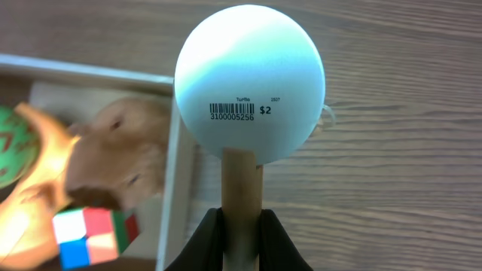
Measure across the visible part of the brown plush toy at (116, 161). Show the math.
True size: about 7.9 cm
Opposite edges: (113, 208), (122, 98)
Apparent size = sqrt((122 - 113)^2 + (208 - 98)^2) = 110 px
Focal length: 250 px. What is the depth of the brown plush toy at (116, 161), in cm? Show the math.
Depth = focal length * true size / apparent size = 250 * 7.9 / 110 = 18.0 cm
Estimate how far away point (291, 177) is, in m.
0.275
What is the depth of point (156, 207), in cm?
27.0
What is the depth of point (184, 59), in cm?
7.6
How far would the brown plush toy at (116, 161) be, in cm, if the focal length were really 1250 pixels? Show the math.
Depth = focal length * true size / apparent size = 1250 * 7.9 / 110 = 89.8 cm
